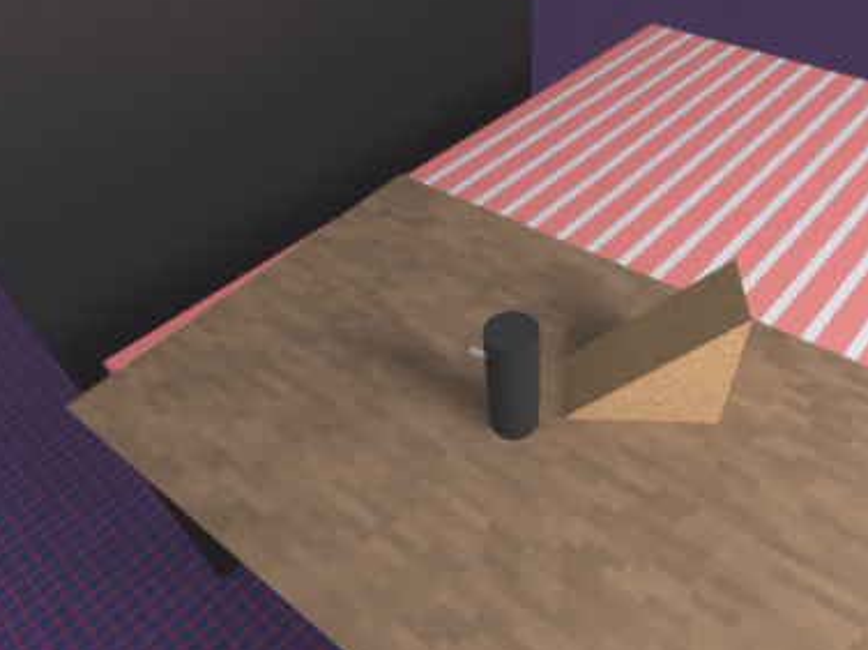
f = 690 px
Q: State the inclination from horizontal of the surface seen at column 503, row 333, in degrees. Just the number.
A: 0
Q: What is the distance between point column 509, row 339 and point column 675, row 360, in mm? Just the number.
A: 107
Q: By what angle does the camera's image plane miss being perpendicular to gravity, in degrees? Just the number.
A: 46
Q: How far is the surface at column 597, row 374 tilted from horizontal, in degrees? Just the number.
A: 43
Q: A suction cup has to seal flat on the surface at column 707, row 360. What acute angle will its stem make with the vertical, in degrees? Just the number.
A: 90
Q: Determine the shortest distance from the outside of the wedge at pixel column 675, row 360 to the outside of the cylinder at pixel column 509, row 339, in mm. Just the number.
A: 16
